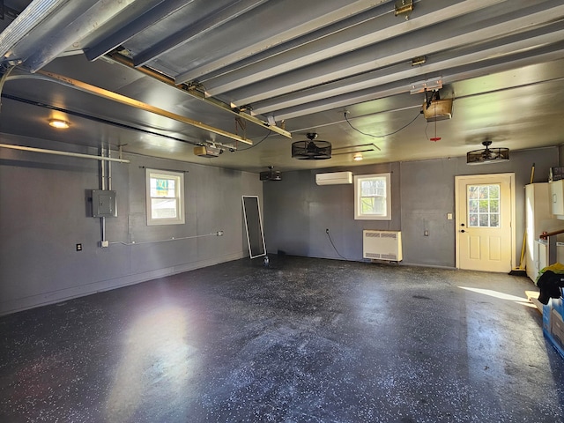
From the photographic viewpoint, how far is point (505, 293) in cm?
408

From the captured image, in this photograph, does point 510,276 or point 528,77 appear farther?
point 510,276

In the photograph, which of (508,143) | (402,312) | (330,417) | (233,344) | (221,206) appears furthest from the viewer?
(221,206)

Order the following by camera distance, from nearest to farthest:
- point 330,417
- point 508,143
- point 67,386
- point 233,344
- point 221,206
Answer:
point 330,417 → point 67,386 → point 233,344 → point 508,143 → point 221,206

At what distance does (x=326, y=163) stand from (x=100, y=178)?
15.2 feet

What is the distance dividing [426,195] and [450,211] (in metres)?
0.57

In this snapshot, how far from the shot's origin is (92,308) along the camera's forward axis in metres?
3.77

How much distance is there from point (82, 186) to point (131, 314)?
235 cm

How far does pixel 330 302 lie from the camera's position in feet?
12.7

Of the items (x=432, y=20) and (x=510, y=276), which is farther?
(x=510, y=276)

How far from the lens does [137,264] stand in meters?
5.11

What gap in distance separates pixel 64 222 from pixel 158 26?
399cm

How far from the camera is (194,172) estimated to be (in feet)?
20.4

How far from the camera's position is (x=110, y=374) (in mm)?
2232

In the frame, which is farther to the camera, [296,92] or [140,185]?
[140,185]

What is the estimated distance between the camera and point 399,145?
456 cm

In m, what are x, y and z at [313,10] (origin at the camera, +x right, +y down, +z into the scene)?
(0.16, -1.01, 1.35)

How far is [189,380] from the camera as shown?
214cm

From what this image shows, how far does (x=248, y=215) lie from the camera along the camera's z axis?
7828 mm

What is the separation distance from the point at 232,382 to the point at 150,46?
7.95 feet

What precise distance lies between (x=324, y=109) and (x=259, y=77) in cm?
80

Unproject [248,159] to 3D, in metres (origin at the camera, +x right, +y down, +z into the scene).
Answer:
(-0.72, -1.10, 5.73)

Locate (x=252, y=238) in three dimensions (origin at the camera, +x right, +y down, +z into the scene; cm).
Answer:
(-87, 79, 789)
